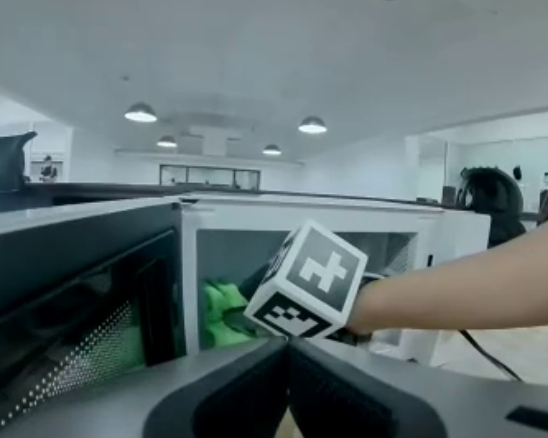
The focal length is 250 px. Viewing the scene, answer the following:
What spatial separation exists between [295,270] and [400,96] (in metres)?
4.617

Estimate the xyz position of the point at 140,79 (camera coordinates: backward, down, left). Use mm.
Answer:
(-3752, -2439, 2368)

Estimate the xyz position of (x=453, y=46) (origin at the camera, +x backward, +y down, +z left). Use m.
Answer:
(-2.587, -2.430, -2.517)

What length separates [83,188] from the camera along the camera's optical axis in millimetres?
667

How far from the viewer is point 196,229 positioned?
0.232 metres

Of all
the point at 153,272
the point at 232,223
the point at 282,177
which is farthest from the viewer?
the point at 282,177

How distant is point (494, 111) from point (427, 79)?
3.946 ft

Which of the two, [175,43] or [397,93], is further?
[397,93]

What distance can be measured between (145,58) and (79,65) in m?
1.036

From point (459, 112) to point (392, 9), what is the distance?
1650 mm

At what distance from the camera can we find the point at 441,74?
113.83 inches

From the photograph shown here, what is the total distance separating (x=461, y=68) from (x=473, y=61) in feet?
0.614

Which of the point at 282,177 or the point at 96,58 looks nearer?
the point at 96,58

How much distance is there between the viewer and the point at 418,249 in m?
0.304

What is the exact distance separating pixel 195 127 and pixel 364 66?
401.2cm

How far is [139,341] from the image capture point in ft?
0.538

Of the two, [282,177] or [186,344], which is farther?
[282,177]

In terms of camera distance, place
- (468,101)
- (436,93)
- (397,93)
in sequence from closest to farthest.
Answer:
(468,101) → (436,93) → (397,93)

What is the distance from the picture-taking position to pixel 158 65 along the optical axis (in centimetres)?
347.5

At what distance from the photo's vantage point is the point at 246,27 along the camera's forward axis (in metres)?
2.877

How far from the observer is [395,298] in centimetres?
19.5

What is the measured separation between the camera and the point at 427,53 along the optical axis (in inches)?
114.26

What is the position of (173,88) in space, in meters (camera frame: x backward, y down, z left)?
(-4.184, -2.456, 1.905)
